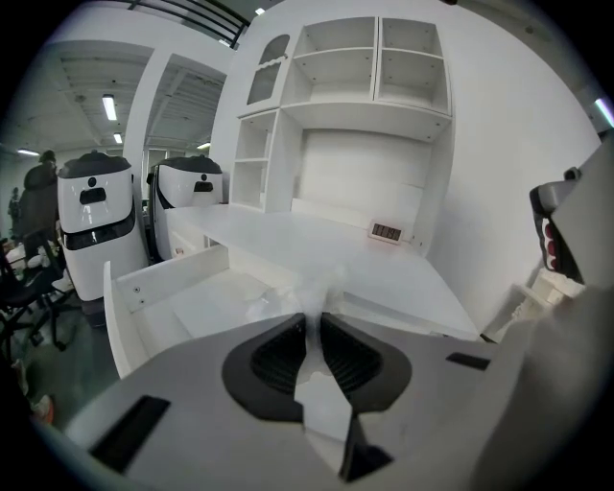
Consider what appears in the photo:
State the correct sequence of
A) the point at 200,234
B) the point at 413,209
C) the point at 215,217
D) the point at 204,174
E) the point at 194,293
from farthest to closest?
the point at 204,174, the point at 413,209, the point at 215,217, the point at 200,234, the point at 194,293

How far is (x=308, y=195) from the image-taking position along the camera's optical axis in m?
0.870

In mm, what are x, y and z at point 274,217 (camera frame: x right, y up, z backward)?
(-151, 120, -626)

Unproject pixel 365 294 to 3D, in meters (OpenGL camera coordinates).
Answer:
(0.084, -0.076, -0.202)

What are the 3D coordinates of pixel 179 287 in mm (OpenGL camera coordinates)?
(-300, -100, -264)

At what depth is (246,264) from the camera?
36.7cm

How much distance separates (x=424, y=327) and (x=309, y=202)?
76.1cm

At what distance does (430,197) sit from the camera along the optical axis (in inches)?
18.55

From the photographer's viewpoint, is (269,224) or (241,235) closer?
(241,235)

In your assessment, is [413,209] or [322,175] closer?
[413,209]

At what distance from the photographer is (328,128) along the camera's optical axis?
0.710m

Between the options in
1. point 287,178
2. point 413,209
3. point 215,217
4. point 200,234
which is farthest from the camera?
point 287,178

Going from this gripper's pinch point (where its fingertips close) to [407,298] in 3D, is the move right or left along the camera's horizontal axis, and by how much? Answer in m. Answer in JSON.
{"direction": "right", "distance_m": 0.153}

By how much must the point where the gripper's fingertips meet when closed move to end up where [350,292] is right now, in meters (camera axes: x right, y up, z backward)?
(0.054, -0.018, -0.095)

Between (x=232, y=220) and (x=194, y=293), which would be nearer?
(x=194, y=293)

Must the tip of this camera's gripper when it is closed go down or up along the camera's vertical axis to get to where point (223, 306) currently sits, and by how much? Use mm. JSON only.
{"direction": "down", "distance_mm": 76}

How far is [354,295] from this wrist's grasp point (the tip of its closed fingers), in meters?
0.109

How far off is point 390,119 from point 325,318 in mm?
717

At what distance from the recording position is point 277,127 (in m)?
0.535

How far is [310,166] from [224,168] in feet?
3.223

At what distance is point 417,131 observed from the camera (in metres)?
0.435

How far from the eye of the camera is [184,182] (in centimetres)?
79.7

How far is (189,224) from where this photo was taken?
1.162ft

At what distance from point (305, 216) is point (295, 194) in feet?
0.814

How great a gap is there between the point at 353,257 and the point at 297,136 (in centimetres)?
73.0

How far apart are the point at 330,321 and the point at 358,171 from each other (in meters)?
0.792

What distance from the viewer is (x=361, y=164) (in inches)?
26.92
